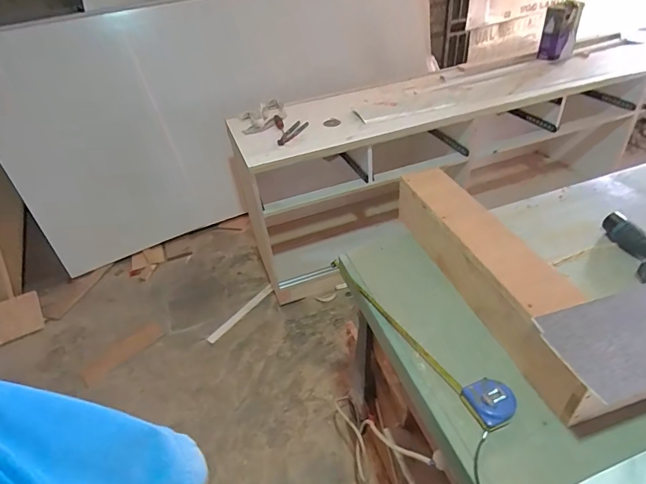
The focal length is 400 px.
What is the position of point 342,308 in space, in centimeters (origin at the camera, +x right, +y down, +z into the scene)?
(10.0, 33.7, 203.0)

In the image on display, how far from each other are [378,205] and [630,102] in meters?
1.51

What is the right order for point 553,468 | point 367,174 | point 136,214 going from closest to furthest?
point 553,468 < point 136,214 < point 367,174

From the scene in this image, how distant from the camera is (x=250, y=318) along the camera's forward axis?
2024mm

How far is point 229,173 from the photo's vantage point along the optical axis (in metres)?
1.56

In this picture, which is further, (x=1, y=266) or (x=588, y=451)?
(x=1, y=266)

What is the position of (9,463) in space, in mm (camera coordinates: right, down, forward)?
(-150, 106, 191)

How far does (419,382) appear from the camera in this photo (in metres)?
0.68

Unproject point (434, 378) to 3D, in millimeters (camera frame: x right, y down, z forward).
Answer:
(185, 227, 667)

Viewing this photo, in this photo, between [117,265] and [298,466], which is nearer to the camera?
[298,466]

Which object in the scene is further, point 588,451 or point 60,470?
point 588,451

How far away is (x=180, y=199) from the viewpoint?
66.82 inches

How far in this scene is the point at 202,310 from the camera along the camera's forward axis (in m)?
2.09

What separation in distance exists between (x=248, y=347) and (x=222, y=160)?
33.37 inches

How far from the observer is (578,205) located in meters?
1.02

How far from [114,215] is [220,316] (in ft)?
2.31

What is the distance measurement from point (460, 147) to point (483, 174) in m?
0.79

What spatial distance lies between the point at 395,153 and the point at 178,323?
53.81 inches

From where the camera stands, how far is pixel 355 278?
2.806 ft

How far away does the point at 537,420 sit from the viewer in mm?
601

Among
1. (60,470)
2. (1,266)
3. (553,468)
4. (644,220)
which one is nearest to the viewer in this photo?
(60,470)

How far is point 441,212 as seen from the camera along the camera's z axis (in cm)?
84.1

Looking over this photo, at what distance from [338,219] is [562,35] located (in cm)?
164.5
